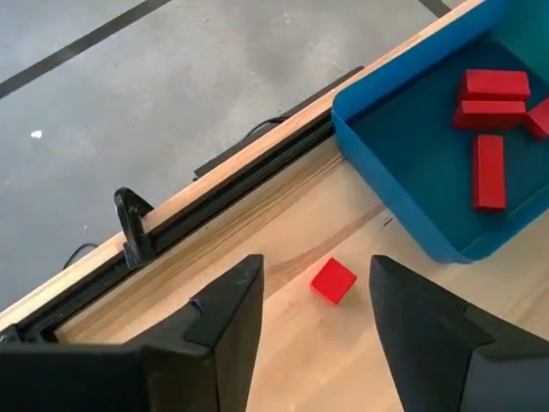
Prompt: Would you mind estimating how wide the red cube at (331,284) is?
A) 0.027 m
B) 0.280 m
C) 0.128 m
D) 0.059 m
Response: A)

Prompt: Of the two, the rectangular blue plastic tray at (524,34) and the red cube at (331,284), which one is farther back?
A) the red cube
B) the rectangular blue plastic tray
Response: B)

